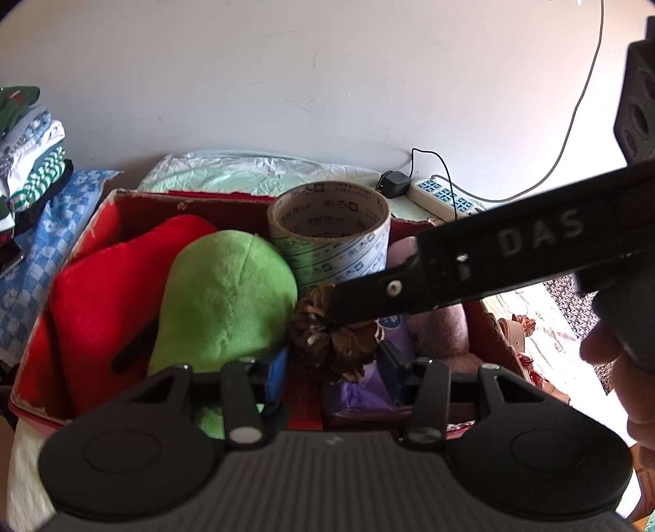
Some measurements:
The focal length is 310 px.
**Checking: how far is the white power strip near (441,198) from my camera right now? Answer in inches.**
approximately 22.4 in

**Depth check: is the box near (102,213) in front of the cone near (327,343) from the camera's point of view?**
nope

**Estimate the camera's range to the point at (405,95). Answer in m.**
approximately 0.526 m

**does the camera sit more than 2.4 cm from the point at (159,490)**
yep

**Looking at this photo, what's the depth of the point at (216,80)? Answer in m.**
approximately 0.450 m

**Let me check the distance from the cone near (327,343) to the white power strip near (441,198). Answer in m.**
approximately 0.510 m

